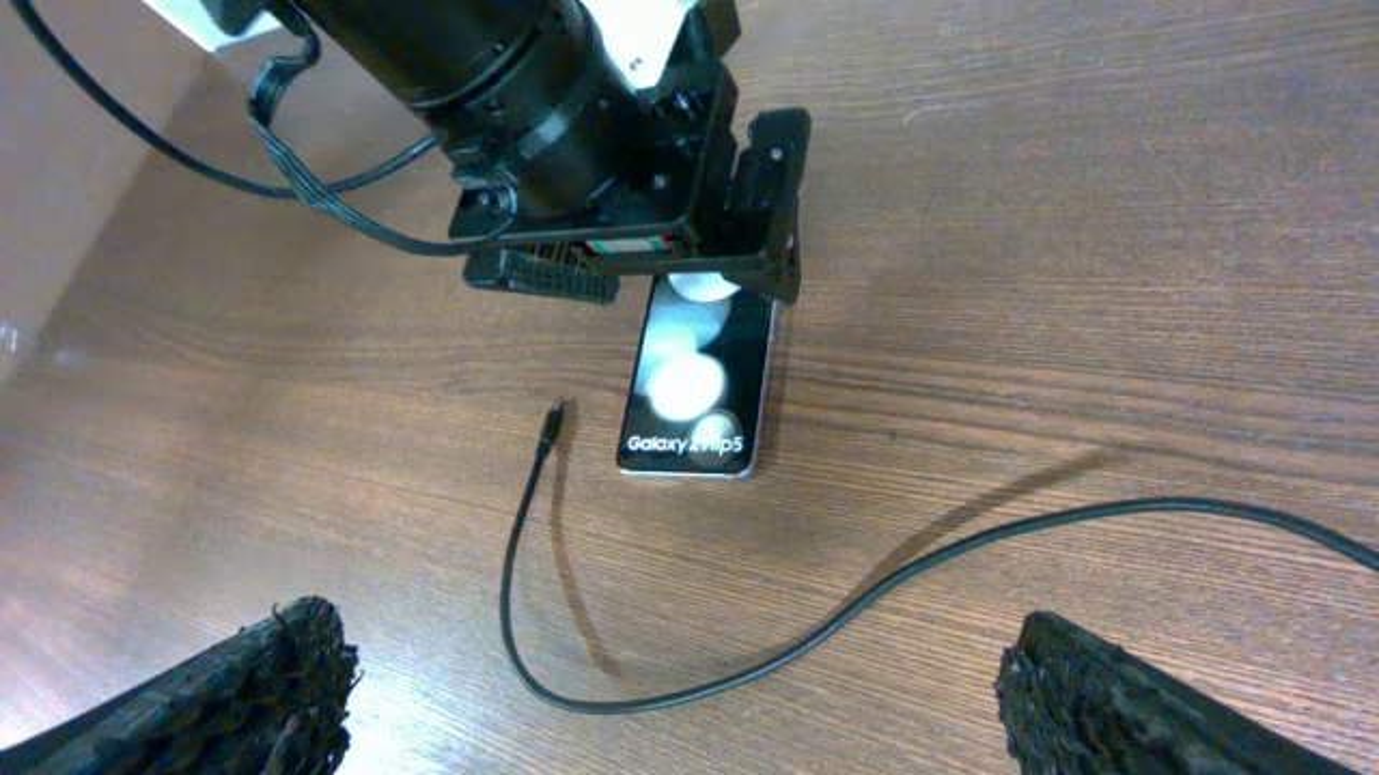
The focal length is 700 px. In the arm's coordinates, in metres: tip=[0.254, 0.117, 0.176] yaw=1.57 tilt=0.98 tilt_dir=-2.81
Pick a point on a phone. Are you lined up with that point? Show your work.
Phone: pixel (697, 395)
Spot straight below the gripper: (915, 706)
Error right in the picture ≈ -0.076 m
Error up in the picture ≈ 0.132 m
Picture right, in the arm's axes = (cos(yaw), sin(yaw)) = (cos(1.57), sin(1.57)) = (0.001, 1.000)
Picture up, in the arm's axes = (-sin(yaw), cos(yaw)) = (-1.000, 0.001)
Move = error right × picture right + error up × picture up = -0.076 × (0.001, 1.000) + 0.132 × (-1.000, 0.001) = (-0.132, -0.076) m
New position = tip + move = (0.254, 0.117) + (-0.132, -0.076) = (0.122, 0.041) m
Distance to move = √((-0.132)² + (-0.076)²) = 0.152 m
Lined up (within 0.02 m)? 0.152 ≥ 0.02, so no
